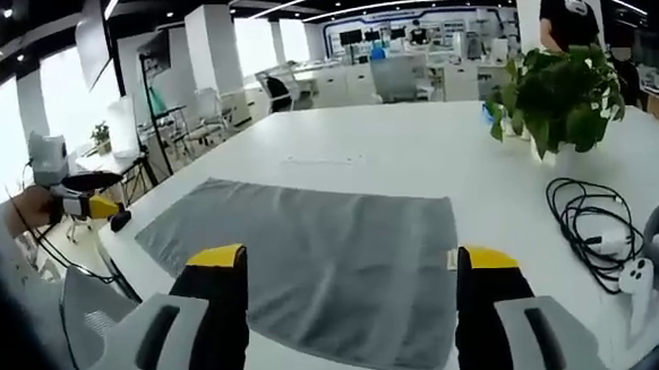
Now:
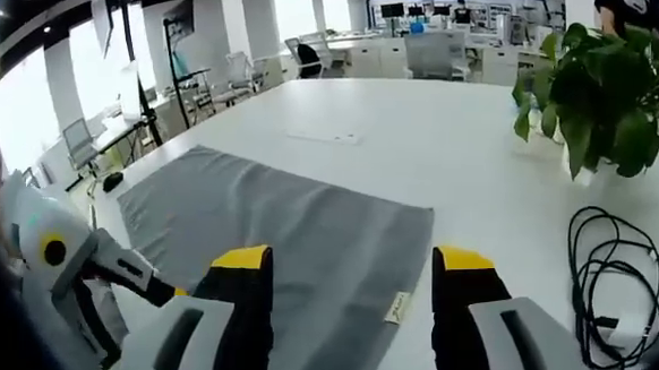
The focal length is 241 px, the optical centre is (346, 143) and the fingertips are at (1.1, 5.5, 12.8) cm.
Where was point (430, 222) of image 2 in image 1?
[449, 207]
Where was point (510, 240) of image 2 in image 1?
[506, 208]
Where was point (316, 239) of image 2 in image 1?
[371, 233]
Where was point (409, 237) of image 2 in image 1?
[439, 218]
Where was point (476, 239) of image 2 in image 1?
[483, 211]
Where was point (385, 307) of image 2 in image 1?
[443, 262]
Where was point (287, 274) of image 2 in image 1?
[361, 262]
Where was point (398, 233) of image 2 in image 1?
[430, 218]
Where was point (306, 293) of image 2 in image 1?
[383, 271]
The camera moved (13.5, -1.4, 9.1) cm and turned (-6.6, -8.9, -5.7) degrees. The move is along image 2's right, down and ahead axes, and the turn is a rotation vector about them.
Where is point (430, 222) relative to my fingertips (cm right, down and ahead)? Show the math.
Match in image 1: (449, 207)
Lens distortion: too large to triangulate
Depth ≈ 30.9 cm
Right of the camera ≈ 11.8 cm
Down from the camera ≈ 11.1 cm
From the fingertips = (right, down, depth) - fingertips = (11.8, 11.1, 30.9) - (1.1, 5.5, 12.8) = (10.7, 5.6, 18.1) cm
Between the fingers? no
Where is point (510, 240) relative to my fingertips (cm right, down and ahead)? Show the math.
Match in image 1: (506, 208)
Lens distortion: too large to triangulate
Depth ≈ 24.7 cm
Right of the camera ≈ 21.9 cm
Down from the camera ≈ 13.0 cm
From the fingertips = (right, down, depth) - fingertips = (21.9, 13.0, 24.7) - (1.1, 5.5, 12.8) = (20.8, 7.5, 11.9) cm
Between the fingers? no
